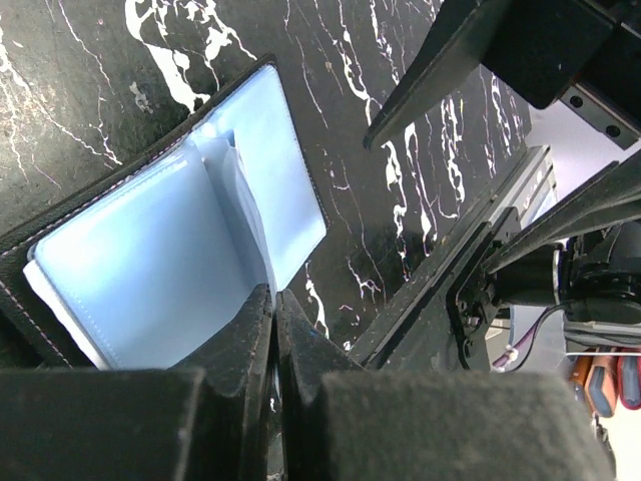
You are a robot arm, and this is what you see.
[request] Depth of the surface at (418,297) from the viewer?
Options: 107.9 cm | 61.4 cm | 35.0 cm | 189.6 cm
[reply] 35.0 cm
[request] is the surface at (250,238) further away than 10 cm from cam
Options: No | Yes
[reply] Yes
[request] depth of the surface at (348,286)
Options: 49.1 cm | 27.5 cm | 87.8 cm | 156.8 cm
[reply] 27.5 cm
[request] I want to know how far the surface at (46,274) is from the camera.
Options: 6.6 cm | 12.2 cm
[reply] 12.2 cm
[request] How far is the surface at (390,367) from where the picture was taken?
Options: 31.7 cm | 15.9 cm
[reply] 31.7 cm
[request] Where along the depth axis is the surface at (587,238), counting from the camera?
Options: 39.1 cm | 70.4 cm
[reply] 39.1 cm
